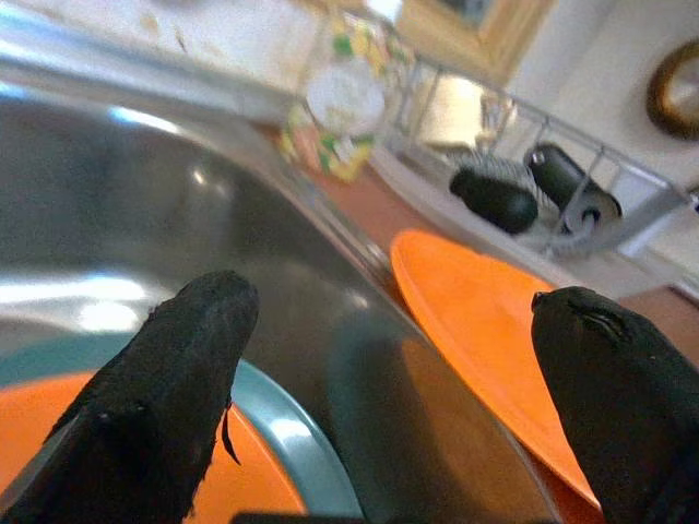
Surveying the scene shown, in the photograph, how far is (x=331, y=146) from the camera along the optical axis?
37.0 cm

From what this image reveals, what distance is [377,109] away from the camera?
0.360m

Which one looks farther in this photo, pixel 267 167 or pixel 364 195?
pixel 364 195

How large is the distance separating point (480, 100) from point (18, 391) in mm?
469

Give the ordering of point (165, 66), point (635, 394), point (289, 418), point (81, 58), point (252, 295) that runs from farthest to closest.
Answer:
1. point (165, 66)
2. point (81, 58)
3. point (289, 418)
4. point (252, 295)
5. point (635, 394)

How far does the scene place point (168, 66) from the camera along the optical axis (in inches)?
14.64

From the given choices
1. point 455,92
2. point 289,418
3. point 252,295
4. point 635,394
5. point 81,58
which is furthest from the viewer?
point 455,92

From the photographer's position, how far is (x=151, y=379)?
0.062 meters

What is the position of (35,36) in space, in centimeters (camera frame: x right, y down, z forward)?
(-22.0, -15.6, 30.4)

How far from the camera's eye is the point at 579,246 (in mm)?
490

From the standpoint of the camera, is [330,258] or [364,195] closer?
[330,258]

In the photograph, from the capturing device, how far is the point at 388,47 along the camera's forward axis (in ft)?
1.122

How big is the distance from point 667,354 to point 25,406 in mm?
230

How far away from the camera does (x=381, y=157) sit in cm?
46.1

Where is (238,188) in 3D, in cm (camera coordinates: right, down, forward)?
(-8.5, -5.4, 32.6)

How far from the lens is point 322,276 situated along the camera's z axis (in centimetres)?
29.0

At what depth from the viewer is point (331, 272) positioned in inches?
11.29

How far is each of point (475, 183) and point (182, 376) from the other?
1.221ft

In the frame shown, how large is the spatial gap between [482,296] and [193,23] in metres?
0.323

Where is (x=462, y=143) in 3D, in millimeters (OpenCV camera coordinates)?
(118, -127, 475)

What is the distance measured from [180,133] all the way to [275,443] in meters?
0.224

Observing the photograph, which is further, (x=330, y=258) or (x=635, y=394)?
(x=330, y=258)

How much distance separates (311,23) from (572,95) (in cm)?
55.5
